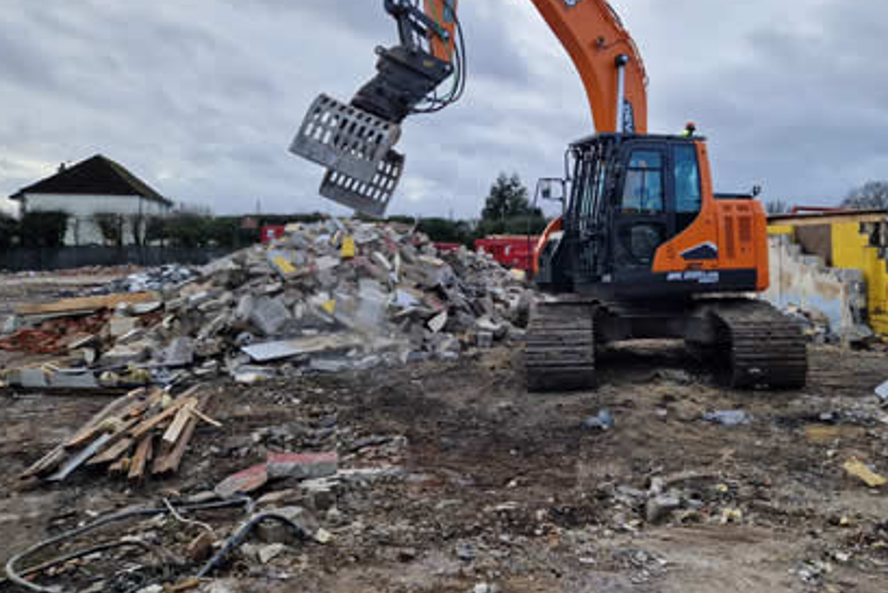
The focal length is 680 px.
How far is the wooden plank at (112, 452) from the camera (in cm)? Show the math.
Endpoints: (94, 464), (132, 438)
Physical span ≈ 35.0 cm
Span in pixels = √((132 - 94)² + (464 - 438)²) = 46 px
Depth = focal length · physical span / span in pixels = 680 · 35.0 / 46 = 517.4 cm
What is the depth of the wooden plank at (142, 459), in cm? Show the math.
Endpoints: (151, 433), (132, 480)
Physical span ≈ 37.3 cm
Span in pixels = √((151 - 132)² + (480 - 433)²) = 51 px
Depth = focal length · physical span / span in pixels = 680 · 37.3 / 51 = 497.3 cm
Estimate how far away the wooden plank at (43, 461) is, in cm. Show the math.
Endpoints: (25, 478), (64, 448)
Physical span ≈ 37.1 cm
Span in pixels = √((64 - 25)² + (478 - 448)²) = 49 px
Depth = focal length · physical span / span in pixels = 680 · 37.1 / 49 = 514.9 cm
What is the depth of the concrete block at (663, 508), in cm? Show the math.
Endpoints: (644, 516), (680, 494)
Physical span ≈ 24.7 cm
Span in pixels = √((680 - 644)² + (516 - 494)²) = 42 px
Depth = focal length · physical span / span in pixels = 680 · 24.7 / 42 = 399.9 cm
